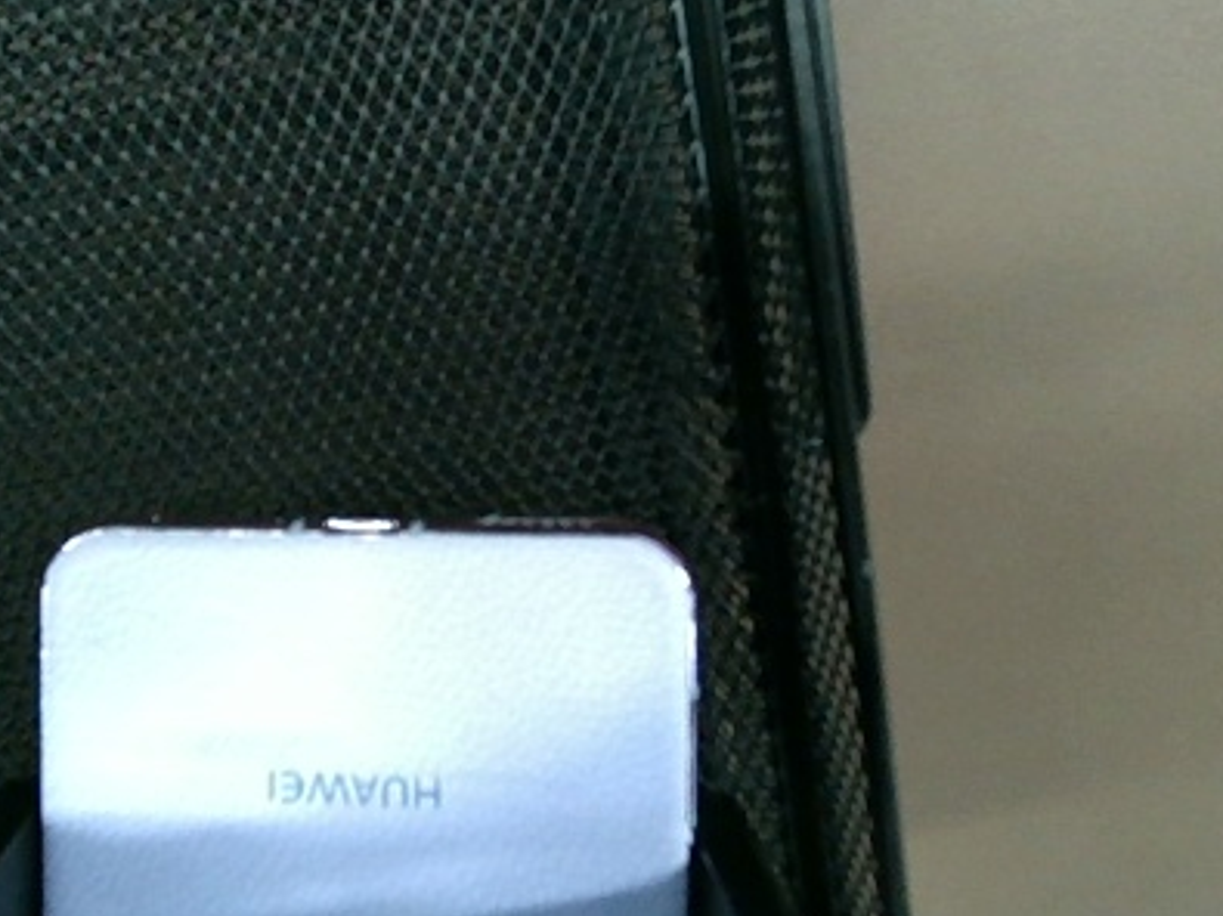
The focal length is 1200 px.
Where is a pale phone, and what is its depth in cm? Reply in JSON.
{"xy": [366, 837], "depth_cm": 12.9}
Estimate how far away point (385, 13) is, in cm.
26.8
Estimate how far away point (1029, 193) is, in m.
0.291
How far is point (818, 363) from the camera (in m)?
0.142
